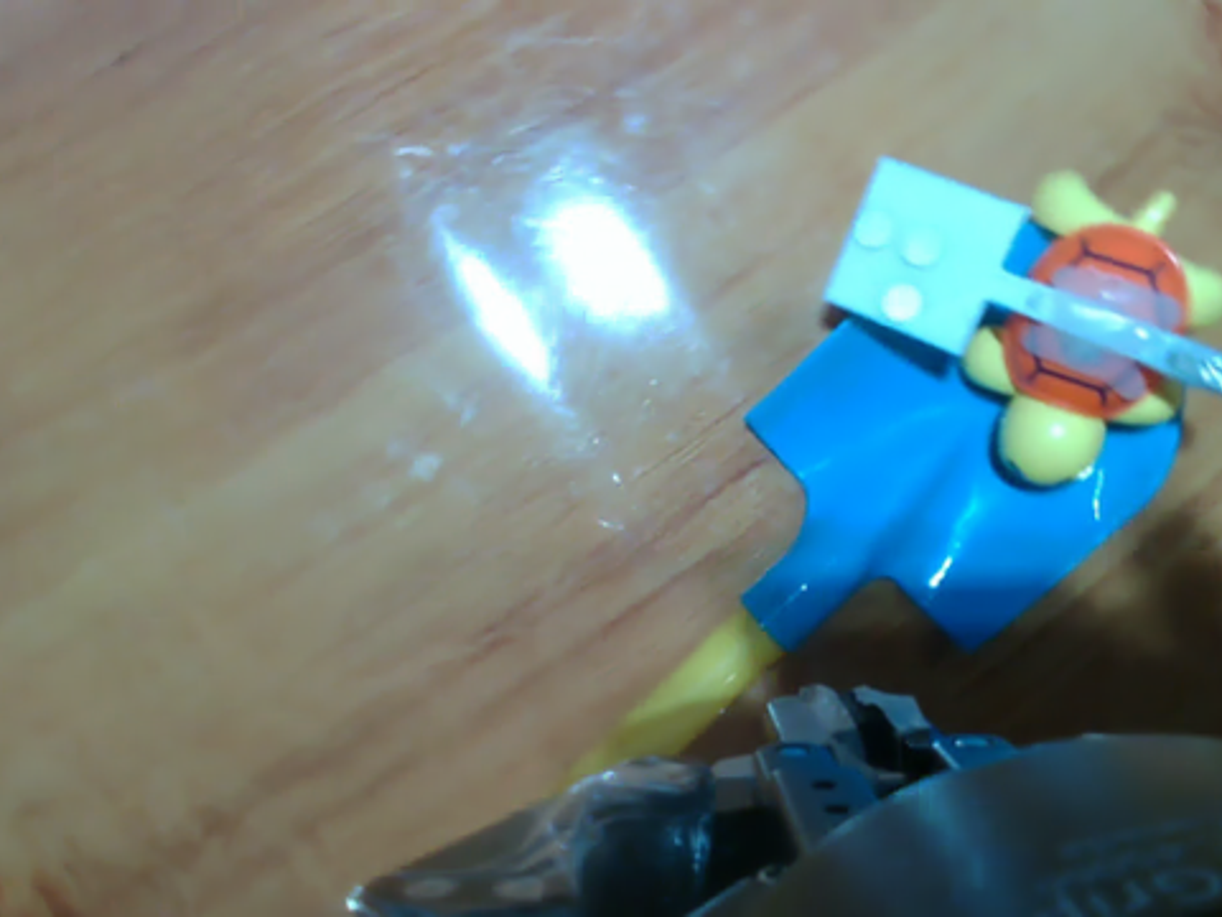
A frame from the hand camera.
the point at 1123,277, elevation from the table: 5.6 cm
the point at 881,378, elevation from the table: 1.6 cm
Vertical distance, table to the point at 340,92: 0.0 cm
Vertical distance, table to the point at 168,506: 0.0 cm
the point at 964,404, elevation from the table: 1.5 cm
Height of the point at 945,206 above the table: 4.7 cm
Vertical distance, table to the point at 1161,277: 5.4 cm
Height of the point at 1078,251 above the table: 5.1 cm
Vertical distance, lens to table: 35.0 cm
